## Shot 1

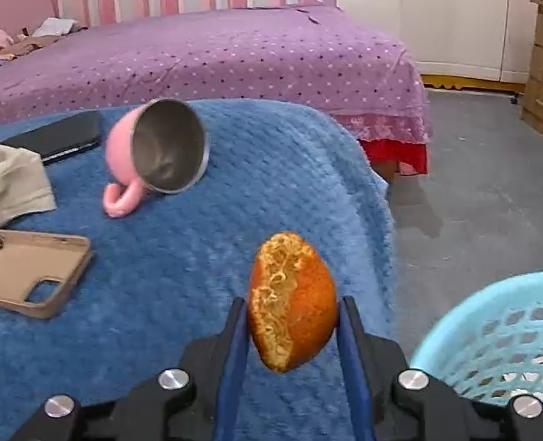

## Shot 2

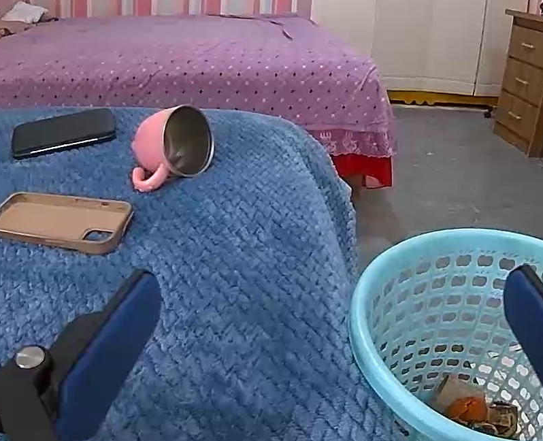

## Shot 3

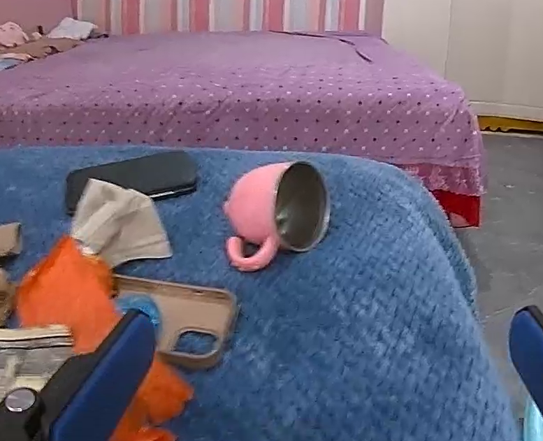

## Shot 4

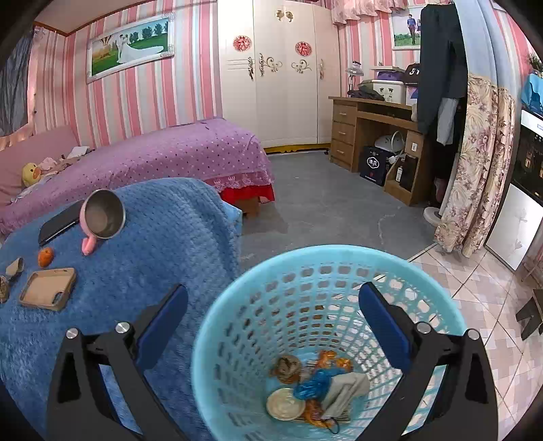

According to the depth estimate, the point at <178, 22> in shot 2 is 2.067 m from the camera.
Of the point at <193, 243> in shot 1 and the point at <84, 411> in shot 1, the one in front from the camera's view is the point at <84, 411> in shot 1.
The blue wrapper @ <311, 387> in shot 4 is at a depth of 0.244 m.
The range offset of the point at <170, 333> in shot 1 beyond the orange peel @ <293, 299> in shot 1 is 0.091 m.
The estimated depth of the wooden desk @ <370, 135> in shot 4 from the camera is 1.737 m.
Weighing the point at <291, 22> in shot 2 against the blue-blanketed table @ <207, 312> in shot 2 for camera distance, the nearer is the blue-blanketed table @ <207, 312> in shot 2.
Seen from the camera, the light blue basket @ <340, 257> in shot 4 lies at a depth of 0.237 m.
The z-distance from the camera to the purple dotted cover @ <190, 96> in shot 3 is 1.084 m.
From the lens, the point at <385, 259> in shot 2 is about 0.339 m away.
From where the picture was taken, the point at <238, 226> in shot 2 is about 0.384 m away.
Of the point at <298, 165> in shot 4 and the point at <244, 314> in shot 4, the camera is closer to the point at <244, 314> in shot 4.
